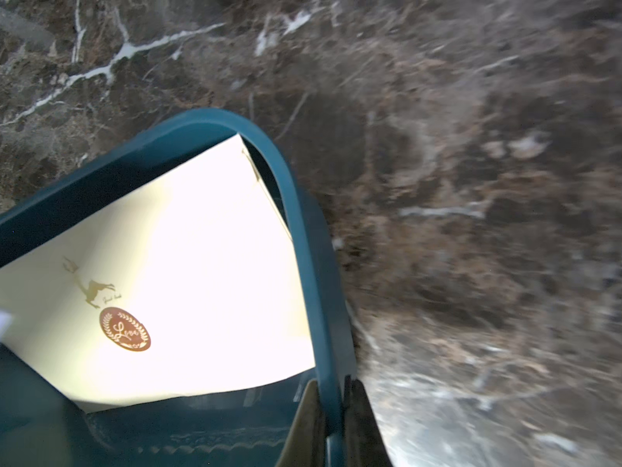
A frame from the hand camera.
**Guess how far the point at <185, 21> is from the lens. [cm] Tell me briefly.**
About 22.0 centimetres.

**How far into the scene is the point at <464, 390>, counting from the camera? [cm] Tell me briefly.**
Around 12.6 centimetres.

**Seen from the camera, which is farther off, the table near <526, 202> or the point at <46, 177>? Tell me briefly.**
The point at <46, 177> is further.

**what is distance of the point at <89, 425> to the camera
[cm] Tell me briefly.**
Close to 19.4 centimetres.

**What distance is the point at <582, 294> from the camera at? [cm] Tell me briefly.**
11.1 centimetres from the camera.

**Please report the distance between the lens and the point at <233, 262>. [cm] Tell me briefly.**
12.6 centimetres or so.

**Less than 10 centimetres between the lens and the point at <119, 424>?**
no

